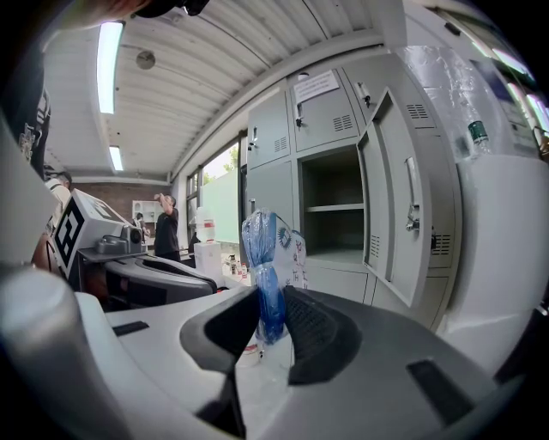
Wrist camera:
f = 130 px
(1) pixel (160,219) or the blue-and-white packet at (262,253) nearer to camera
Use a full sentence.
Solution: Out of pixel (160,219) and the blue-and-white packet at (262,253), closest to the camera is the blue-and-white packet at (262,253).
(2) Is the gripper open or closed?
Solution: The gripper is partly closed, gripping something between its jaws.
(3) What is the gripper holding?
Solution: A blue, clear plastic-wrapped item
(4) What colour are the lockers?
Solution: The lockers are light grey.
